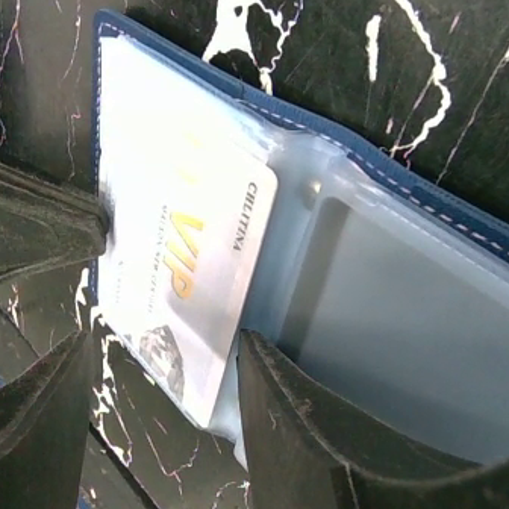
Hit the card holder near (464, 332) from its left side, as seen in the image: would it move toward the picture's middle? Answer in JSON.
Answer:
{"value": "no"}
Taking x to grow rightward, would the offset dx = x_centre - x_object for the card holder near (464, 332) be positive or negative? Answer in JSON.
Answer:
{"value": "negative"}
